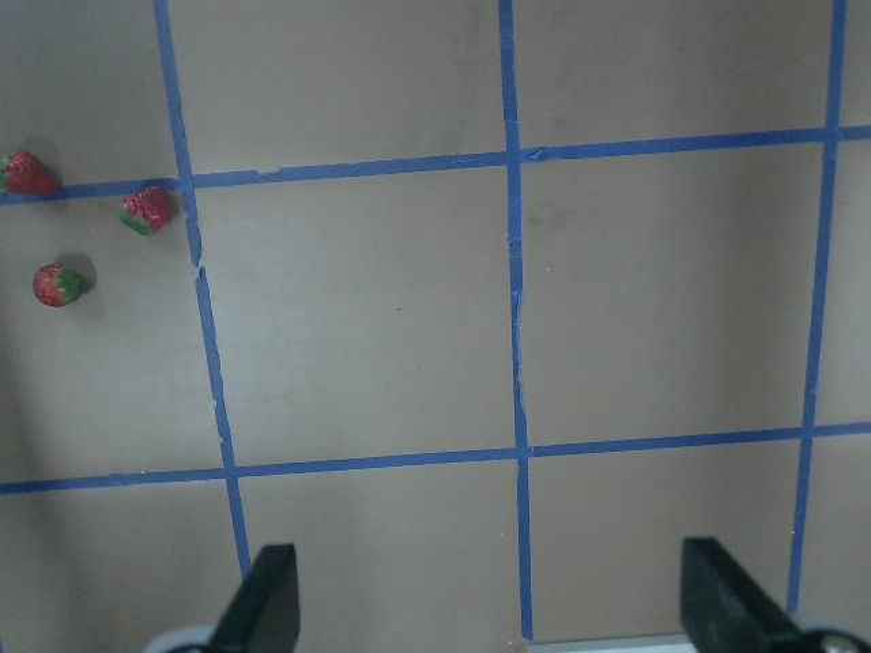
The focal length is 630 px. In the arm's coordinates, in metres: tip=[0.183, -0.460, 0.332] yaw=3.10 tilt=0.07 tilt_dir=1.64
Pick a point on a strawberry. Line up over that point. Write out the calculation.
Strawberry: at (25, 176)
Going straight down, the gripper lands at: (453, 328)
Offset right in the image: about -0.299 m
Offset up in the image: about 0.124 m
Image right, in the arm's axes = (cos(yaw), sin(yaw)) = (cos(3.10), sin(3.10)) = (-0.999, 0.042)
Image up, in the arm's axes = (-sin(yaw), cos(yaw)) = (-0.042, -0.999)
Move = offset right * image right + offset up * image up = -0.299 * (-0.999, 0.042) + 0.124 * (-0.042, -0.999) = (0.293, -0.136) m
New position = tip + move = (0.183, -0.460) + (0.293, -0.136) = (0.476, -0.596) m
Length of the move = sqrt(0.293^2 + (-0.136)^2) = 0.323 m
Lined up already (within 0.02 m)? 0.323 >= 0.02, so no
